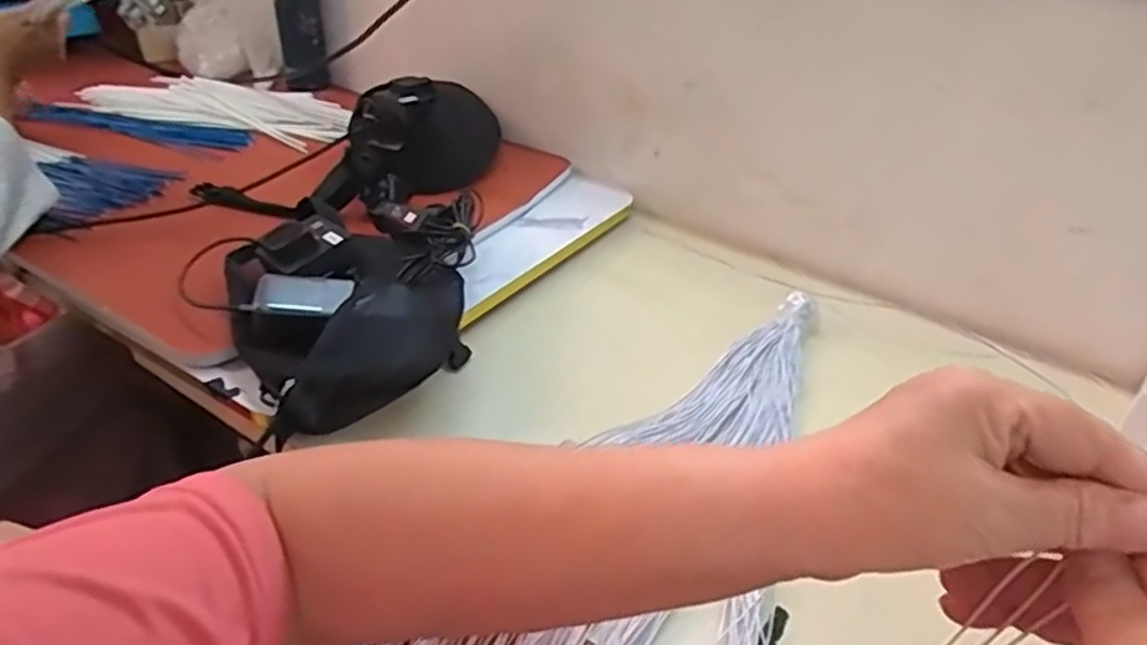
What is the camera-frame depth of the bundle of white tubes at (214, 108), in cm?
116.9
